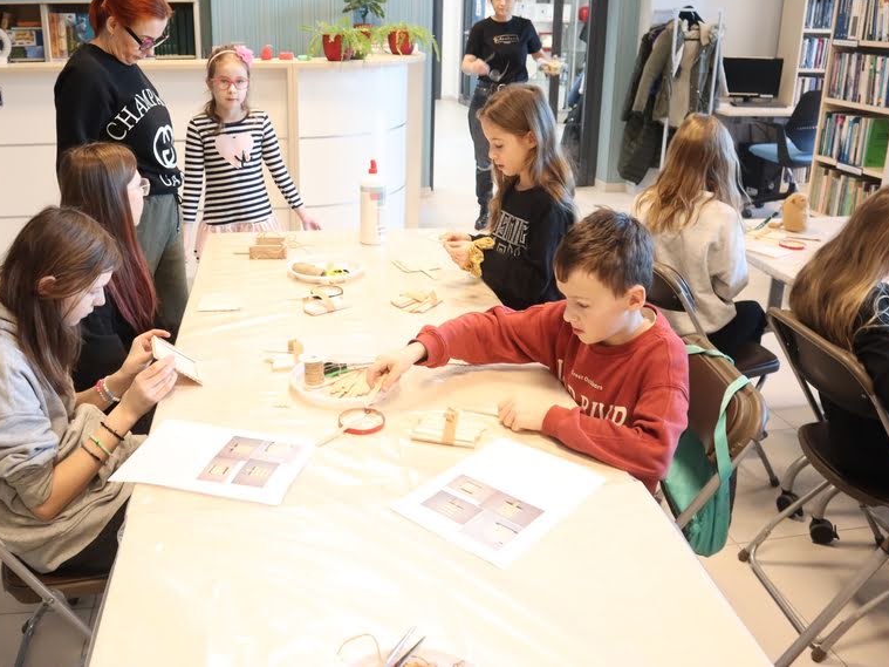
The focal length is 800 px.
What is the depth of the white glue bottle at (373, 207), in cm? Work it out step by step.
Edges: (373, 158), (371, 245)
True size ≈ 29.2 cm
Size in pixels = sqrt((373 - 371)^2 + (245 - 158)^2) = 87 px
Distance = focal length * true size / size in pixels = 800 * 29.2 / 87 = 268.5 cm
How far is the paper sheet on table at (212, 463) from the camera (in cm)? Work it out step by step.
Edges: (110, 481), (314, 448)
True size ≈ 35.9 cm
Size in pixels = sqrt((314 - 110)^2 + (481 - 448)^2) = 207 px
Distance = focal length * true size / size in pixels = 800 * 35.9 / 207 = 138.7 cm
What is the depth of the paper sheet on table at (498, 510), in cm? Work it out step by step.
Edges: (394, 509), (603, 477)
True size ≈ 34.3 cm
Size in pixels = sqrt((603 - 394)^2 + (509 - 477)^2) = 211 px
Distance = focal length * true size / size in pixels = 800 * 34.3 / 211 = 130.0 cm
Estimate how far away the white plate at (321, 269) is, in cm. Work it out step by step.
Edges: (288, 268), (361, 274)
True size ≈ 22.1 cm
Size in pixels = sqrt((361 - 288)^2 + (274 - 268)^2) = 73 px
Distance = focal length * true size / size in pixels = 800 * 22.1 / 73 = 242.2 cm
